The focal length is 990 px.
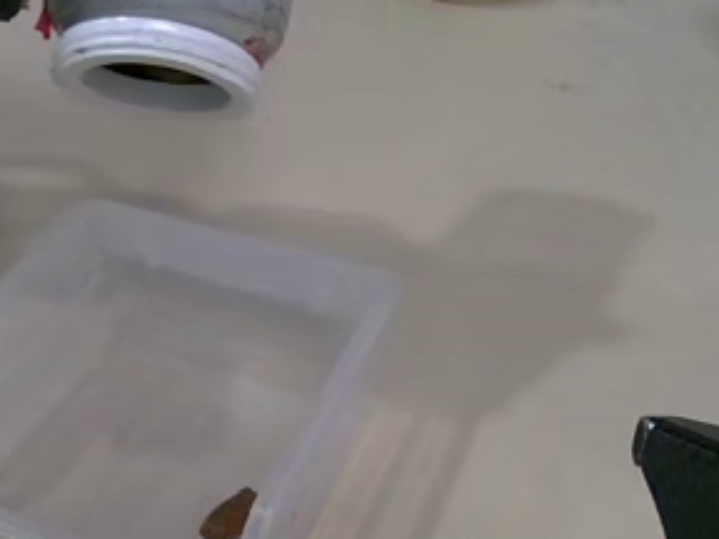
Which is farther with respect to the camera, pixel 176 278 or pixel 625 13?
pixel 625 13

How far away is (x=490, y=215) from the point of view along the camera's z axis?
0.406m

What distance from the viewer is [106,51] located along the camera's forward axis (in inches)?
7.70

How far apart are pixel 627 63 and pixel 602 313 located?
0.721 feet

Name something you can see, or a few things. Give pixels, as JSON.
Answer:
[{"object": "box", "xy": [328, 348]}]

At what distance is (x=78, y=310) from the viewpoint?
0.334m

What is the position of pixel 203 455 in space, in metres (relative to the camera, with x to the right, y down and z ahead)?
(-0.046, 0.055, 0.286)

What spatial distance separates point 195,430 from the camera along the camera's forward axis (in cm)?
29.4

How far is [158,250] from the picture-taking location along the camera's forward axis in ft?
1.170

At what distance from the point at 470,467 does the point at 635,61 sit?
12.38 inches

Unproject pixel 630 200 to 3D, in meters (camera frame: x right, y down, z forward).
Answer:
(0.108, -0.027, 0.422)

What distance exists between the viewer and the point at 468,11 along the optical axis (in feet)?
1.934

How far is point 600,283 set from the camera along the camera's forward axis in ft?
1.224

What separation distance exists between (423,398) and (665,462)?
21.4 centimetres

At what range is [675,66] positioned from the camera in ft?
1.751

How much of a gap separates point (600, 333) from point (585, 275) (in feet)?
0.107
